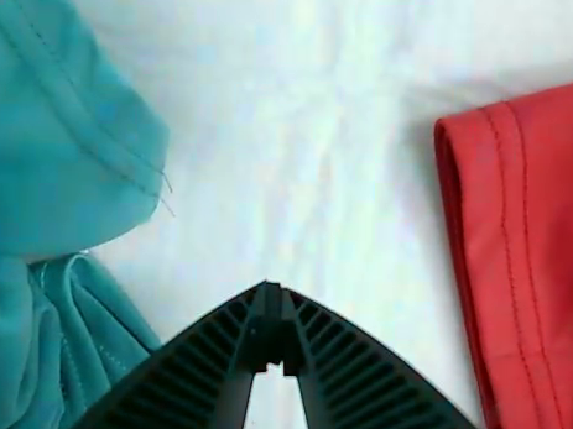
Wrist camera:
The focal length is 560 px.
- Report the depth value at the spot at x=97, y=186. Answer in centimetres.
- Roughly 14.3 centimetres.
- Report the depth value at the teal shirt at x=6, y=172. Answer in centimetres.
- Roughly 13.4 centimetres.
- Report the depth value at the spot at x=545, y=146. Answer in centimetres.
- Roughly 15.2 centimetres.
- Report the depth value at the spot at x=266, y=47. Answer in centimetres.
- Roughly 15.6 centimetres.
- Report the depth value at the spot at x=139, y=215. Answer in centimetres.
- Roughly 15.6 centimetres.
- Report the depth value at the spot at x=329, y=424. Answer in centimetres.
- Roughly 8.8 centimetres.
